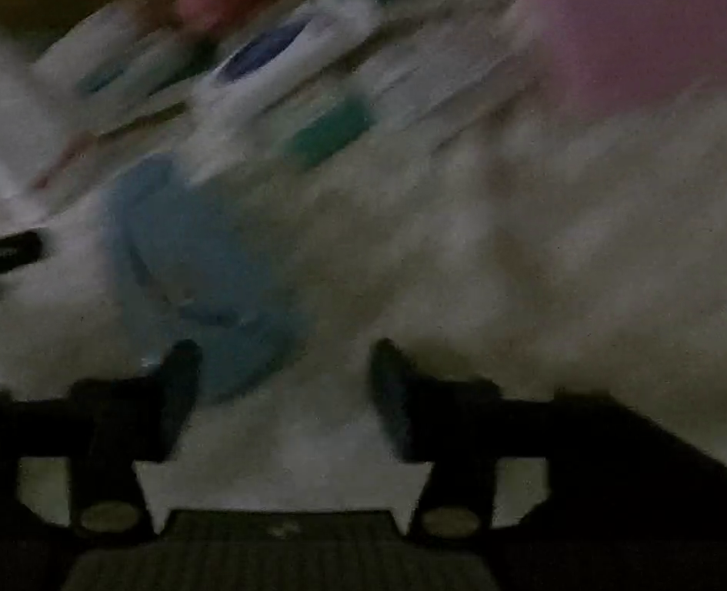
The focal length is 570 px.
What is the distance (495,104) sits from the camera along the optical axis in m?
0.204

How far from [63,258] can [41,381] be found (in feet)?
0.299

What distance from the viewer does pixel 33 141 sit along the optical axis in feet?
1.086

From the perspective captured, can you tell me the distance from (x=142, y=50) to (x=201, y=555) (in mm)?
461

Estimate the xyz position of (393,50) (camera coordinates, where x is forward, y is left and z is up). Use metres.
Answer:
(0.263, -0.017, 0.120)

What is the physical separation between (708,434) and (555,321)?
5.2 centimetres

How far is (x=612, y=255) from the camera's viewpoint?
0.487 ft

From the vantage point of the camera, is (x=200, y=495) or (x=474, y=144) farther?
(x=474, y=144)

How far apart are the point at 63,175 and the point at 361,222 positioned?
260 millimetres

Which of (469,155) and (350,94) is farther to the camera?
(350,94)

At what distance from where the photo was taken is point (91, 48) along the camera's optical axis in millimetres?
455

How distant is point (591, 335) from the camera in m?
0.140

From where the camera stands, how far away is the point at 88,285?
26.6 centimetres

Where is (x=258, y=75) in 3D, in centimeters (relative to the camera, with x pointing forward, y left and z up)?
(26.2, 5.1, 10.8)

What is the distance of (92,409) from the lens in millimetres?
81

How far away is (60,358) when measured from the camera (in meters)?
0.239

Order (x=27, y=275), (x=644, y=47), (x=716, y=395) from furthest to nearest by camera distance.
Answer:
(x=27, y=275), (x=644, y=47), (x=716, y=395)

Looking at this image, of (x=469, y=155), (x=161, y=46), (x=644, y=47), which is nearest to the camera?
(x=644, y=47)

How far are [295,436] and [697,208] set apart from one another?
0.438 feet

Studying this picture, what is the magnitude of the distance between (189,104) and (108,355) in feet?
0.651

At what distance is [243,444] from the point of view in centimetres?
17.0

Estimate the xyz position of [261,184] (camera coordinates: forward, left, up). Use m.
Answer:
(0.247, 0.045, 0.049)

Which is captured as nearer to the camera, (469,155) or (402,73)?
(469,155)
